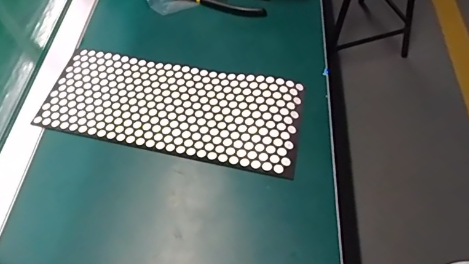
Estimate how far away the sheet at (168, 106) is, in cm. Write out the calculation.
Opposite edges: (56, 80), (297, 130)
Real span ~ 30.7 cm
Span in pixels = sqrt((297 - 56)**2 + (130 - 80)**2) = 246 px
Focal length ~ 380 px
Distance from the camera = focal length * real span / span in pixels = 380 * 30.7 / 246 = 47.4 cm
